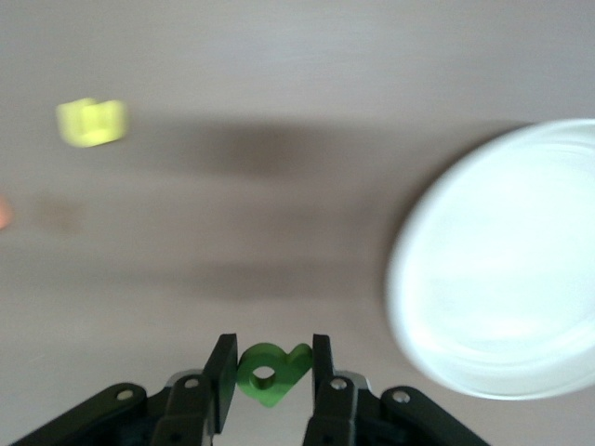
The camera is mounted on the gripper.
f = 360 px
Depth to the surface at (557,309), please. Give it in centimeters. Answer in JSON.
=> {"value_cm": 26.0}
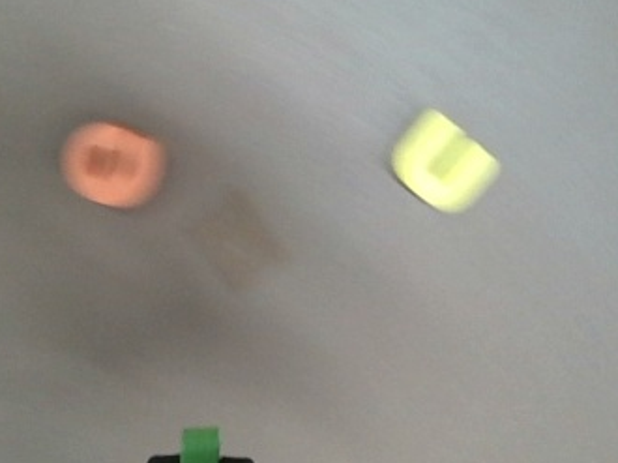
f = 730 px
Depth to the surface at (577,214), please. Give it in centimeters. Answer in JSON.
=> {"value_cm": 24.7}
